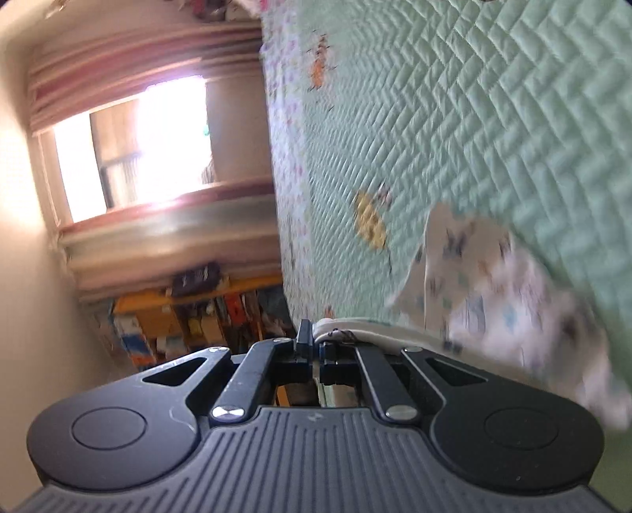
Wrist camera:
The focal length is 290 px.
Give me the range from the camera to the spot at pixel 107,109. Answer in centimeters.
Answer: 210.0 cm
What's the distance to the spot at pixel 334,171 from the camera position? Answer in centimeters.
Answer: 42.3 cm
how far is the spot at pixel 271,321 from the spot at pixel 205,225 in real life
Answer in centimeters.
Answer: 94.0 cm
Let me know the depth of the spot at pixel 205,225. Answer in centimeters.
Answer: 219.8 cm
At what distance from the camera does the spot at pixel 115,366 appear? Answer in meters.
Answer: 2.499 m
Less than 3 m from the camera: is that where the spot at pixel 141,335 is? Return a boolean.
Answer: true
